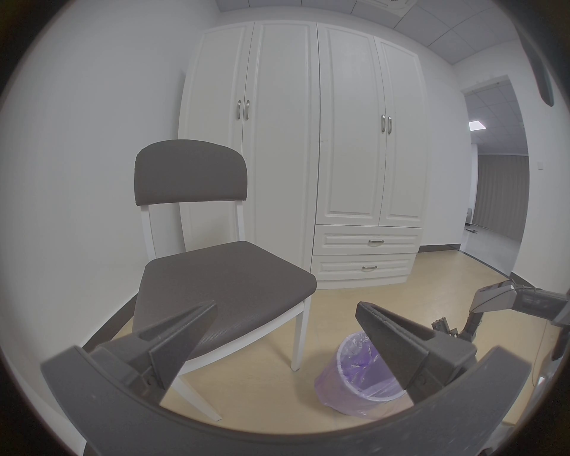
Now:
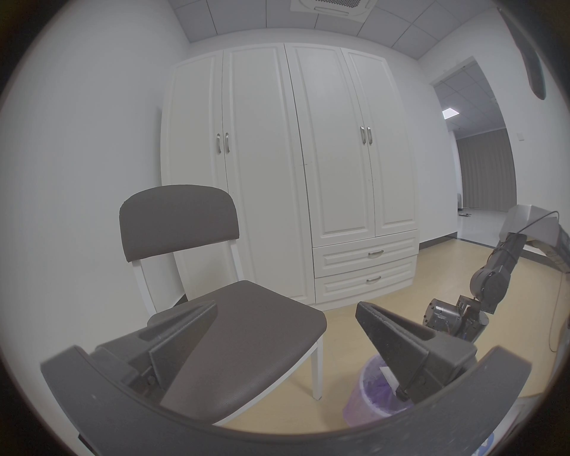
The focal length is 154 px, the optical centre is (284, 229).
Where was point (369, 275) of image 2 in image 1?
[366, 263]
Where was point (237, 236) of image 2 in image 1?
[244, 197]
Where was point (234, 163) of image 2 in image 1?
[251, 130]
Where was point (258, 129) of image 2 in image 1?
[279, 101]
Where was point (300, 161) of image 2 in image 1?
[316, 138]
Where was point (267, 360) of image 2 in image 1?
[253, 306]
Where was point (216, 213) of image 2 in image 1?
[228, 172]
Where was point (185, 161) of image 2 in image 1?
[204, 123]
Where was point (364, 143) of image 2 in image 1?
[383, 132]
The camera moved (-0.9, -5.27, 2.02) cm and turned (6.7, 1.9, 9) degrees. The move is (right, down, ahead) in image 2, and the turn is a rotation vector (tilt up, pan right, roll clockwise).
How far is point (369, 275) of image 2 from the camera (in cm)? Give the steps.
Match in image 1: (366, 263)
Lens distortion: too large to triangulate
Depth by eye ≈ 87.9 cm
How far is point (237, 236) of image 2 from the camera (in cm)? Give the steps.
Match in image 1: (244, 197)
Lens distortion: small
Corrected for the turn = (244, 197) rotated by (-6.7, -1.9, -9) degrees = (236, 222)
Disparity in y = 222 − 236 = -14 px
Pixels from centre = 222 − 229 = -7 px
Depth = (focal length × move down − pixels from centre × move ahead) / disparity = (154 × (-5.27) − (-7) × 2.02) / (-14) = (-811.58 − (-14.14)) / (-14) = -797.44 / (-14) = 57.0 cm
